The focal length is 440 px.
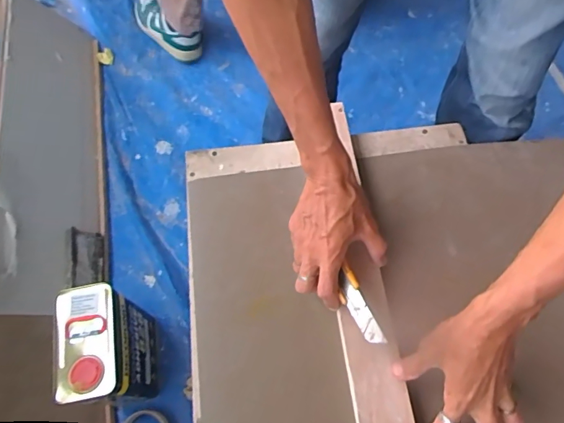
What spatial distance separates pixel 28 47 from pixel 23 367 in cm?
72.1

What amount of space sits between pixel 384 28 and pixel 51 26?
877 mm

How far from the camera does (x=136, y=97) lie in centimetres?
115.9

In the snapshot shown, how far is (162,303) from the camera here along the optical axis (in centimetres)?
92.8

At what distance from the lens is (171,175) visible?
3.475ft

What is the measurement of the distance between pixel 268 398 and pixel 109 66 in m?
1.037

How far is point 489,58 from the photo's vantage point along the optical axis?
56.4 centimetres

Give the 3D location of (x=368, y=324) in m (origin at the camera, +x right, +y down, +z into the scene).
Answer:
(0.089, 0.115, 0.451)

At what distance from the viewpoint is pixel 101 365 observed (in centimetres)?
65.3

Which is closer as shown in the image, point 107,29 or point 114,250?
point 114,250

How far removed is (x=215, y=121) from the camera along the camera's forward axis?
3.710ft

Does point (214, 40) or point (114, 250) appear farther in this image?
point (214, 40)

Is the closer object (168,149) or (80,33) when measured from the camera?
(168,149)

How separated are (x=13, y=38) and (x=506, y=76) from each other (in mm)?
1041

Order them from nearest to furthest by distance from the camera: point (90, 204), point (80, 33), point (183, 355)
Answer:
point (183, 355), point (90, 204), point (80, 33)

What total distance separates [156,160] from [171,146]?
54 millimetres

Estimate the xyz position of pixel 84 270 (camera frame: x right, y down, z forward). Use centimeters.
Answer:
(-40.4, 12.0, 90.0)

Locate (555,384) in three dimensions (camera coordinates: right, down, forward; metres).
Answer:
(0.301, 0.191, 0.484)

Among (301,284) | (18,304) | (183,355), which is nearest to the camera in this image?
(301,284)

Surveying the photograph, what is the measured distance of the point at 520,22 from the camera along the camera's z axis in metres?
0.523

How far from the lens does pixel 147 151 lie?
1.090 meters

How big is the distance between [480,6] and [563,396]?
465mm

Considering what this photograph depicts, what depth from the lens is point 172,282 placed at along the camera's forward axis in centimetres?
93.2
